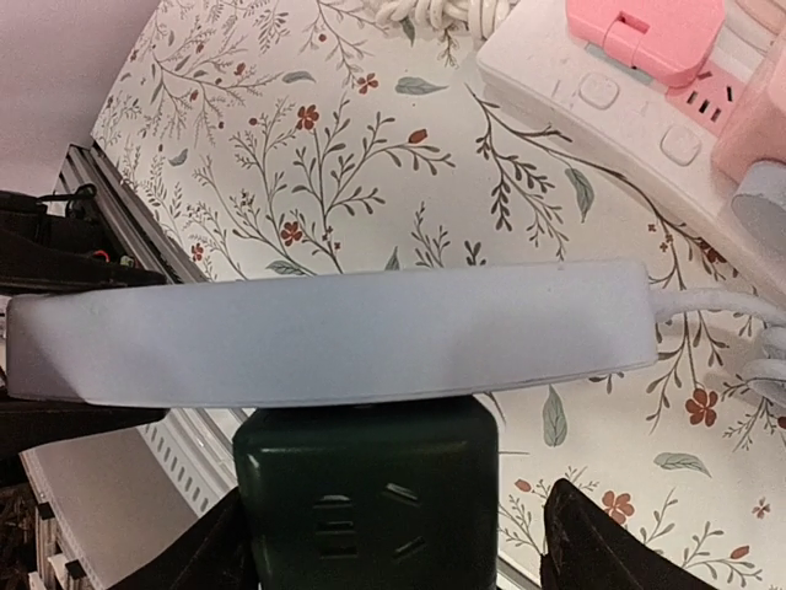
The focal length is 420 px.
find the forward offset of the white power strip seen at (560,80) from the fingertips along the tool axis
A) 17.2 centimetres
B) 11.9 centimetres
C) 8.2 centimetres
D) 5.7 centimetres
B

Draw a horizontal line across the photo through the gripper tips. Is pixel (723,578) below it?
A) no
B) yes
B

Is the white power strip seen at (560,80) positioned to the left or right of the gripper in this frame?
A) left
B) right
B

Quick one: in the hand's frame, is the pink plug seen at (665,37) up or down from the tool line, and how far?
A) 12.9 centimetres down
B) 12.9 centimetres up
B

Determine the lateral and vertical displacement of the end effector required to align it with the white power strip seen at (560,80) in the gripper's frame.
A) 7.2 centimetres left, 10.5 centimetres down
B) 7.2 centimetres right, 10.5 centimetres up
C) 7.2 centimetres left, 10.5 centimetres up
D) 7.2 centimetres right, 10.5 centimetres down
B

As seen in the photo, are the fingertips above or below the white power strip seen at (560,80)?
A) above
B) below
B

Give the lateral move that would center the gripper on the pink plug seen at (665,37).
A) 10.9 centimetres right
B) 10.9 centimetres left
A

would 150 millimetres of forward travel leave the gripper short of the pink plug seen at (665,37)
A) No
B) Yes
A

